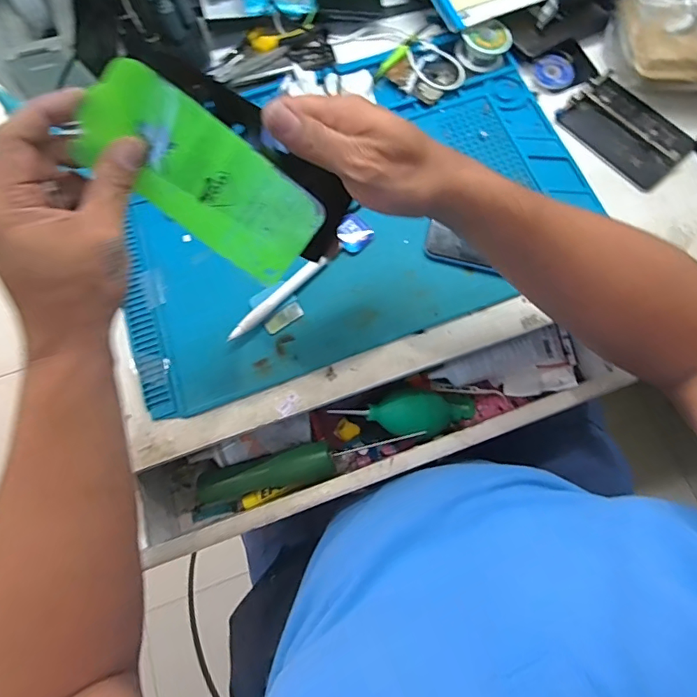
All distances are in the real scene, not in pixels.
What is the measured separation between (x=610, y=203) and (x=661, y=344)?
199 millimetres

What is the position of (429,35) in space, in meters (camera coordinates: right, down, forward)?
(0.096, -0.369, 0.511)

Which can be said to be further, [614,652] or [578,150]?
[578,150]

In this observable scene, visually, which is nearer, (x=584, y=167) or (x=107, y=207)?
(x=107, y=207)

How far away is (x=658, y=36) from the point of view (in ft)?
1.430

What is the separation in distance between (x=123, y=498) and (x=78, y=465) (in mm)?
46

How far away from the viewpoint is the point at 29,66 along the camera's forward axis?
442mm

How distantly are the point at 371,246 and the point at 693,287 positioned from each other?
0.271 metres

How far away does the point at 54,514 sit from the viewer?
32.4 centimetres

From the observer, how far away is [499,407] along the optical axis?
1.745 feet

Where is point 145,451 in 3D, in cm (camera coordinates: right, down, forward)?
(-17.3, 8.5, 43.9)

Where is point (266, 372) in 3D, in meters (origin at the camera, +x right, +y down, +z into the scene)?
(-0.074, 0.019, 0.446)

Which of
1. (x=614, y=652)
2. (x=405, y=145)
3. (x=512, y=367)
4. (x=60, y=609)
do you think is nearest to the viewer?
(x=614, y=652)

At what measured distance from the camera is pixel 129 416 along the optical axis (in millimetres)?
452

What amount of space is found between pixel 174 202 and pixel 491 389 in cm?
37.3

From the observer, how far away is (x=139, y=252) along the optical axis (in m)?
0.476

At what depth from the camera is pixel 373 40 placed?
52.9 centimetres

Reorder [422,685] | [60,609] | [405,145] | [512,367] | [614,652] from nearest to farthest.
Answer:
[614,652]
[422,685]
[405,145]
[60,609]
[512,367]

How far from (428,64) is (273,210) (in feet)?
1.099

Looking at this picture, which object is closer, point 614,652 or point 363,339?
point 614,652

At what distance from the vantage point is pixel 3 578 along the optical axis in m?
0.317

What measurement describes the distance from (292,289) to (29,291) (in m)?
0.214

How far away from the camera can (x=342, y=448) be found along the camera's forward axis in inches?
20.63
